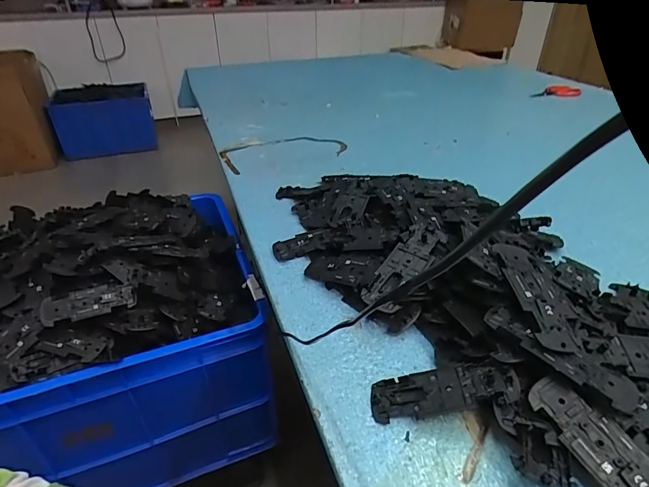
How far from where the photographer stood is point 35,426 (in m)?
0.57

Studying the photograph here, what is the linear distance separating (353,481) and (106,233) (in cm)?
62.3

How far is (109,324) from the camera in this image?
0.61m

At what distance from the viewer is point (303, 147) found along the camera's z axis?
93.2 centimetres

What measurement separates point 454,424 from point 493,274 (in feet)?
0.47

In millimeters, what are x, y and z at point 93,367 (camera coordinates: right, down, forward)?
(-317, 170, 565)

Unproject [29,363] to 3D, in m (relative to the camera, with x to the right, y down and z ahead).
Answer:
(-0.411, 0.168, 0.573)

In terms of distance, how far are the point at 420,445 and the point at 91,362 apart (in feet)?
1.57

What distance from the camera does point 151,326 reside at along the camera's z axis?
2.001 ft

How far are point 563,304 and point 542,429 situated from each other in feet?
0.46

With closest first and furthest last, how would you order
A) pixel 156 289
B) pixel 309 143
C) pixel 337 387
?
pixel 337 387, pixel 156 289, pixel 309 143

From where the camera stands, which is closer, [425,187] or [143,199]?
[425,187]

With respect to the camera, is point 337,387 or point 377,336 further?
point 377,336

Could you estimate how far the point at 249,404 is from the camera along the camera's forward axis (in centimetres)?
73.8

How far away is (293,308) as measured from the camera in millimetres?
486

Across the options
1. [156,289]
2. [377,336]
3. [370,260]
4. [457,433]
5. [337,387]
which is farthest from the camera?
[156,289]

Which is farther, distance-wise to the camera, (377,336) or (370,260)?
(370,260)

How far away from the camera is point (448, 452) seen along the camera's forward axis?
0.34m

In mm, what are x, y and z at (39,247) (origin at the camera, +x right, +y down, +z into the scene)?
(-489, 6, 705)

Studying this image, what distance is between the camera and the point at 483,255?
419 mm

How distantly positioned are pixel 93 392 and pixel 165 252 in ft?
0.76

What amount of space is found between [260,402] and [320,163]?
52.3 centimetres

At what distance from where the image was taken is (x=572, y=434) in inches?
12.61
